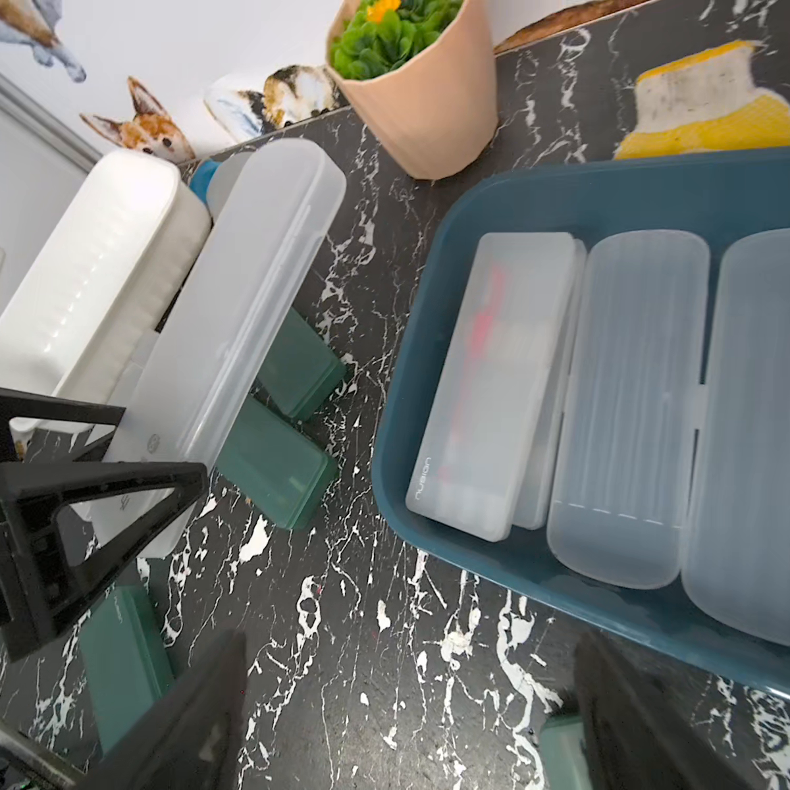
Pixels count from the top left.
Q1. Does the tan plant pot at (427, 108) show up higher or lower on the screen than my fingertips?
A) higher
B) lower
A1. A

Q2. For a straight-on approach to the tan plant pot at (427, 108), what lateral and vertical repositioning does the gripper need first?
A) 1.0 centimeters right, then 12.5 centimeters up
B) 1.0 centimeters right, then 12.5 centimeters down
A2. A

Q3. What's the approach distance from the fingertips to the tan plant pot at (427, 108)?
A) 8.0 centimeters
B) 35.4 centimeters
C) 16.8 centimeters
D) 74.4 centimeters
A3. B

